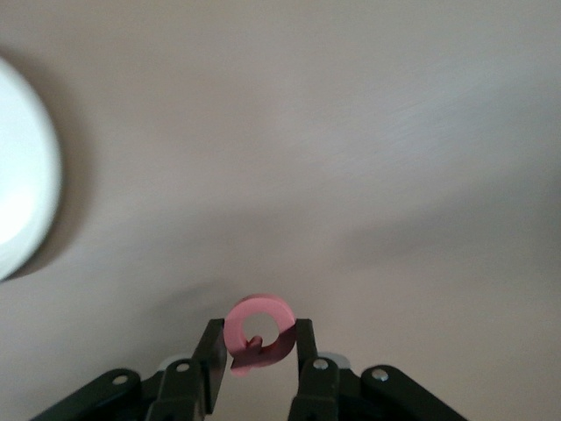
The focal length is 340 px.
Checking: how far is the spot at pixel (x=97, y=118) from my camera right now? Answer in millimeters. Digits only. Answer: 271
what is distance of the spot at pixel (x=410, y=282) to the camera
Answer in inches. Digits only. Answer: 10.8
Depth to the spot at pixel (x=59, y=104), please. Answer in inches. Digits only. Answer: 10.7
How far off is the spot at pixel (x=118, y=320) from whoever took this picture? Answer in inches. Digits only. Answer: 11.2
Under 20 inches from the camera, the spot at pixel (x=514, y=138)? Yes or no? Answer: Yes
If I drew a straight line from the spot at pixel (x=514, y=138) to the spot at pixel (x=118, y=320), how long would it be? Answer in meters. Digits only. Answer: 0.356
